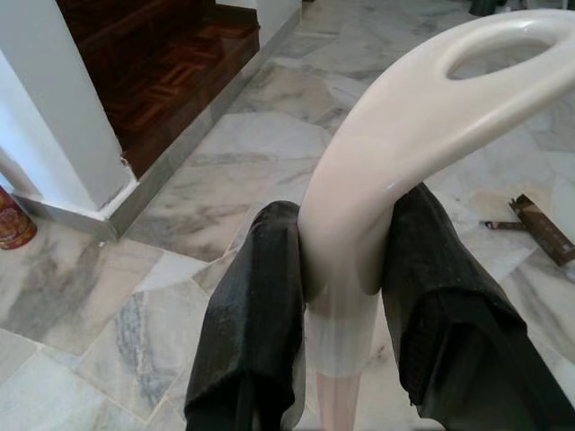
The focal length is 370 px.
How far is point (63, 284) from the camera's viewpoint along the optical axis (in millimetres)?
886

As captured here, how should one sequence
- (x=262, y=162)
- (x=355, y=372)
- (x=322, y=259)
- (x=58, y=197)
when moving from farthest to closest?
(x=262, y=162) > (x=58, y=197) > (x=355, y=372) > (x=322, y=259)

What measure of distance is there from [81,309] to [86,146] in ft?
1.25

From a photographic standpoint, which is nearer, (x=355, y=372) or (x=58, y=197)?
(x=355, y=372)

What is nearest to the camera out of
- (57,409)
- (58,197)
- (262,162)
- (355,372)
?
(355,372)

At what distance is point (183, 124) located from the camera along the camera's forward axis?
3.708ft

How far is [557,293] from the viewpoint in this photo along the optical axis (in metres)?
0.86

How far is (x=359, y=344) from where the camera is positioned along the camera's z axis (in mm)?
112

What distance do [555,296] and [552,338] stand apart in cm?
11.3

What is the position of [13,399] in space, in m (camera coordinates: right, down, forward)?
(-0.556, 0.378, 0.726)

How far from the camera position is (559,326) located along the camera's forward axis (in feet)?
2.66

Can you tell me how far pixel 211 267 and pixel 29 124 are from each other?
1.641 ft

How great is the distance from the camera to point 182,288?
87.7cm

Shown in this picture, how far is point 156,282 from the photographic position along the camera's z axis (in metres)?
0.89

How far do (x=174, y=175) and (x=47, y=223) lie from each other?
37.4cm

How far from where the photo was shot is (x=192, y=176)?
113.4 centimetres

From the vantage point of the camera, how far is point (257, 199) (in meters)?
1.07

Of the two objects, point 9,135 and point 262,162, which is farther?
point 262,162

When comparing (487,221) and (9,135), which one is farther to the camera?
(487,221)

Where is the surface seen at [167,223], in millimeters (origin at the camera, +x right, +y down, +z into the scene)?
(-341, 34, 1009)

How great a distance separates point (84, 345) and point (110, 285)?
14.8cm

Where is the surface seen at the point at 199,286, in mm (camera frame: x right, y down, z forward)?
(-218, 185, 880)
